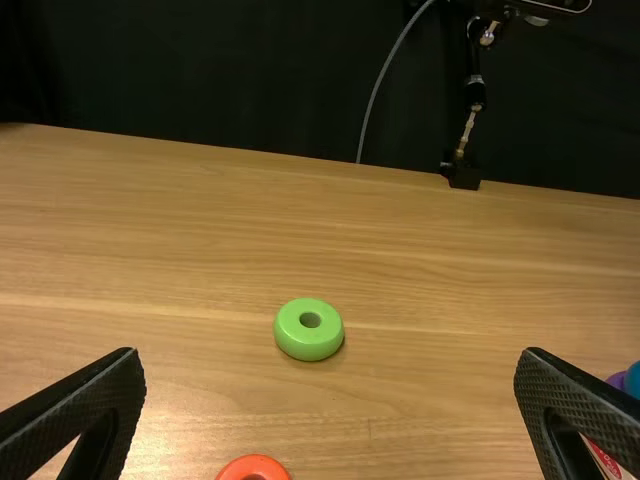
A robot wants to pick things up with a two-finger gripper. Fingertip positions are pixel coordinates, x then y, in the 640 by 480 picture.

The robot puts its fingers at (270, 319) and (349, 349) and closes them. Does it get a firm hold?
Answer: Yes

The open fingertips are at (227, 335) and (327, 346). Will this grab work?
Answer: No

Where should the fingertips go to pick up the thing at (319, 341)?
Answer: [[259, 326], [355, 344]]

